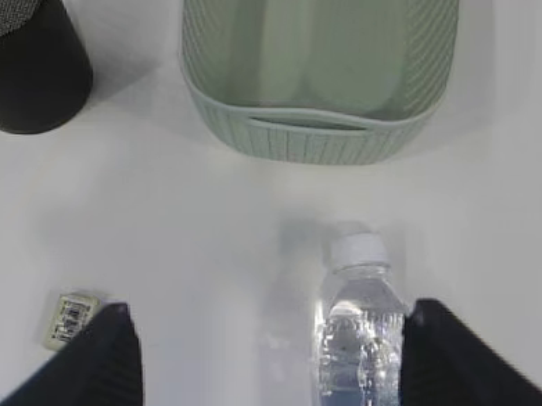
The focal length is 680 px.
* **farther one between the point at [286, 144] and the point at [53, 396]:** the point at [286, 144]
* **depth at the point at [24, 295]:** 0.413 m
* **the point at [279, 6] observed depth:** 0.479 m
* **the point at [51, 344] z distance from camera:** 0.393 m
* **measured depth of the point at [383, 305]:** 0.366 m
